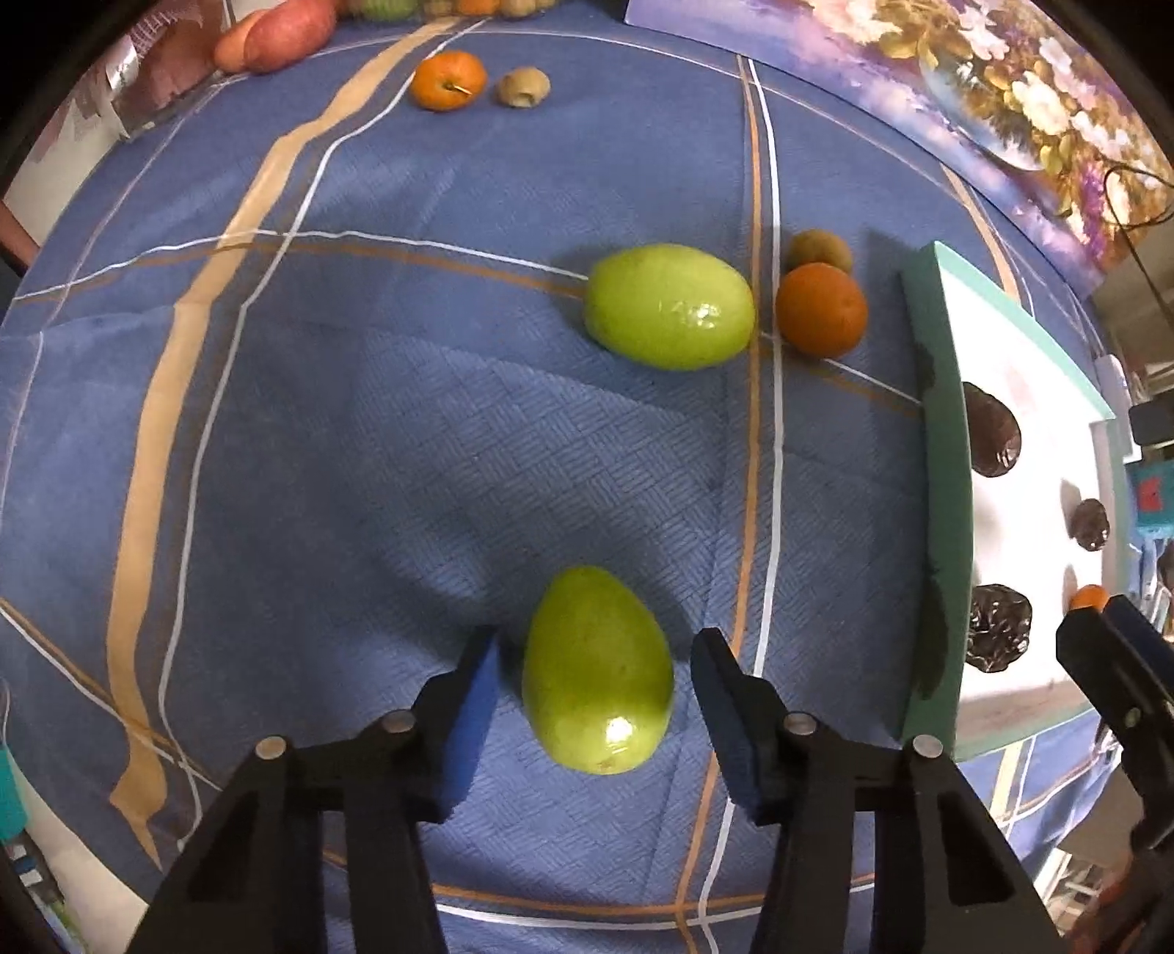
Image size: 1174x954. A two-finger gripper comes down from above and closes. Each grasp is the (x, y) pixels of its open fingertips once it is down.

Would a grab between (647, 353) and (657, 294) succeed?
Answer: No

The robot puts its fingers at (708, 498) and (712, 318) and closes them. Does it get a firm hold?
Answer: No

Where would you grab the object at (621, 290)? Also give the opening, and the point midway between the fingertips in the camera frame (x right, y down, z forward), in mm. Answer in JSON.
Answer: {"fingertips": [[613, 230], [732, 441]], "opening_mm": 85, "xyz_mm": [24, -61, 132]}

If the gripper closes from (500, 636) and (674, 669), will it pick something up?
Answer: Yes

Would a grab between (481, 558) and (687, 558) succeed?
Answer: No

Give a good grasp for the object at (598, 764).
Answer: [[481, 661], [687, 656]]

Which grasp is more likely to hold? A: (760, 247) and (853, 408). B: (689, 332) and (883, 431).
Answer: A

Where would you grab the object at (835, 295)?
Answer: [[756, 265], [858, 379]]

